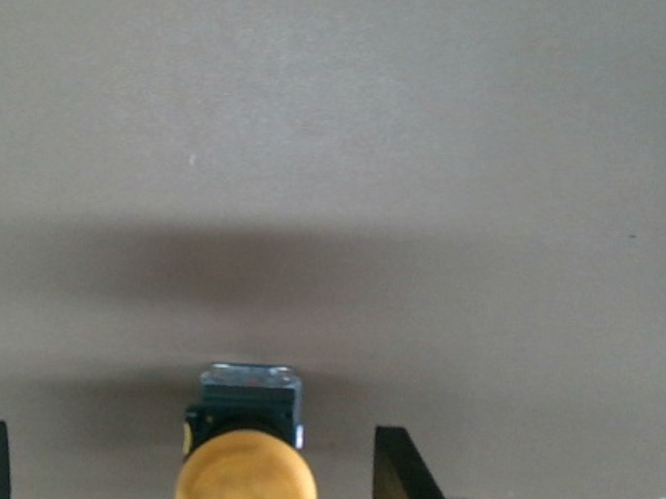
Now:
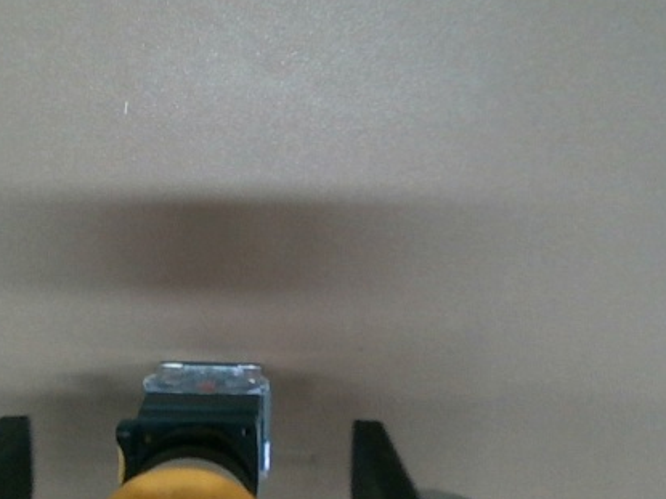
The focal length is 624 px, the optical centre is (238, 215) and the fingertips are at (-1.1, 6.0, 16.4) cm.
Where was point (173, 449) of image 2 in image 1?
[234, 423]
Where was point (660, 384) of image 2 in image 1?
[614, 392]
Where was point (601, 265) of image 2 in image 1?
[567, 295]
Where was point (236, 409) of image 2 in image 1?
[276, 399]
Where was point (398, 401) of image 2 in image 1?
[402, 400]
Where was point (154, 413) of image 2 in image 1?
[214, 399]
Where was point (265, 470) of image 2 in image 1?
[298, 447]
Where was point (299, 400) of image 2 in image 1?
[320, 397]
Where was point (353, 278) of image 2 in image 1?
[368, 299]
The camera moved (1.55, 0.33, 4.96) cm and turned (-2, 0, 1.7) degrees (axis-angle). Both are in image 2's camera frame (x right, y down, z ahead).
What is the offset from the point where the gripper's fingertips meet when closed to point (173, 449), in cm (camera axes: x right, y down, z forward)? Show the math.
Same point in image 1: (234, 423)
Lens distortion: small
Corrected for the turn = (234, 423) rotated by (2, 0, -1.7) degrees = (240, 399)
Parallax in x = 240 − 173 = 67 px
Pixels from centre = 240 − 238 = 2 px
Depth = (focal length × move right − pixels from centre × move ahead) / parallax = (624 × 1.55 − 2 × 4.96) / 67 = (967.2 − 9.92) / 67 = 957.28 / 67 = 14.3 cm
Right of the camera = (x − centre x) × depth / focal length = (173 − 238) × 14.3 / 624 = -1.5 cm
Down from the camera = (y − centre y) × depth / focal length = (449 − 215) × 14.3 / 624 = 5.4 cm
From the fingertips = (right, down, depth) − fingertips = (-1.5, 5.4, 14.3) − (-1.1, 6.0, 16.4) = (-0.4, -0.6, -2.1) cm
Would the fingertips close on that exact spot? yes
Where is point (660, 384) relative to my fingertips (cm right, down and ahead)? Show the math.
Same point in image 1: (614, 392)
Lens distortion: small
Corrected for the turn = (614, 392) rotated by (2, 0, -1.7) degrees = (615, 358)
Parallax in x = 615 − 660 = -45 px
Pixels from centre = 615 − 238 = 377 px
Depth = (focal length × move right − pixels from centre × move ahead) / parallax = (624 × 1.55 − 377 × 4.96) / (-45) = (967.2 − 1869.92) / (-45) = -902.72 / (-45) = 20.1 cm
Right of the camera ≈ 13.8 cm
Down from the camera ≈ 5.5 cm
From the fingertips = (right, down, depth) − fingertips = (13.8, 5.5, 20.1) − (-1.1, 6.0, 16.4) = (14.9, -0.5, 3.7) cm
Would the fingertips close on that exact spot? no
